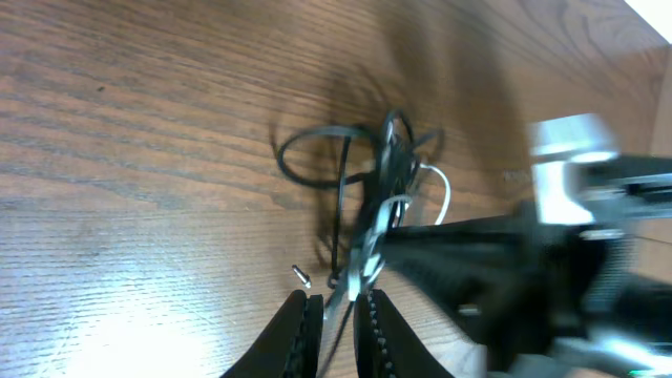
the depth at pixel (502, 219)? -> The camera's distance to pixel (502, 219) comes out to 19.3 cm.
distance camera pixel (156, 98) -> The camera's distance to pixel (156, 98) comes out to 21.3 cm.
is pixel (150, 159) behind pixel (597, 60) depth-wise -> no
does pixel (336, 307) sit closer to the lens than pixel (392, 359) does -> no
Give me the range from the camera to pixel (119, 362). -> The camera's distance to pixel (119, 362) comes out to 22.1 cm.
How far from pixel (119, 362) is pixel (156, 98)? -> Taking depth into account, pixel (156, 98) and pixel (119, 362) are 17.4 cm apart.
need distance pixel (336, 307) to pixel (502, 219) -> In the real scene, pixel (336, 307) and pixel (502, 219) are separated by 17.6 cm, point to point.
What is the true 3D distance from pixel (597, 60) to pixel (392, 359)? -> The straight-line distance between pixel (597, 60) and pixel (392, 359) is 67.4 cm.
